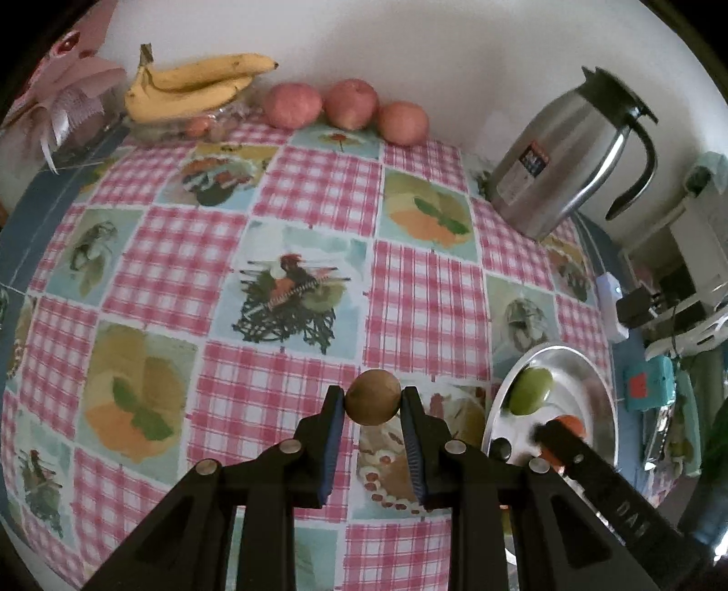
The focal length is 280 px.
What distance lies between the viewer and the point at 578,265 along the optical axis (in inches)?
14.11

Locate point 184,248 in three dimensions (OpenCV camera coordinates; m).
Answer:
(-0.169, -0.066, 0.211)

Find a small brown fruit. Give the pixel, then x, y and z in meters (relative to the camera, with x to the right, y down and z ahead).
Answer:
[373, 396], at (0.002, 0.031, 0.110)

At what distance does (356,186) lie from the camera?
283mm

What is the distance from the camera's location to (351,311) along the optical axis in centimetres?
23.1

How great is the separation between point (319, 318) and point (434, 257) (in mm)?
134

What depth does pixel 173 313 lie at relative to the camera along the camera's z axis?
0.189 meters

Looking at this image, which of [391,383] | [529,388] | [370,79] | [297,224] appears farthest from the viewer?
[370,79]

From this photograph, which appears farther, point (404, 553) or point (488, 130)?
point (488, 130)

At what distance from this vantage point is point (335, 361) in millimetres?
212

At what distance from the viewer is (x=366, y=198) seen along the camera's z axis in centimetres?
27.9

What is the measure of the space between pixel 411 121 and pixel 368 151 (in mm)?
75

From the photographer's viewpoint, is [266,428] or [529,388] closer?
[266,428]

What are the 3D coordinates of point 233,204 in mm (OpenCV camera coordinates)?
(-135, -115, 238)

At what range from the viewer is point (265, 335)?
20.5 centimetres

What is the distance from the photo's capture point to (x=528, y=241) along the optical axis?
337 mm

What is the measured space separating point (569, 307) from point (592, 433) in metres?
0.173

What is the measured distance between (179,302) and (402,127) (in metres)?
0.335
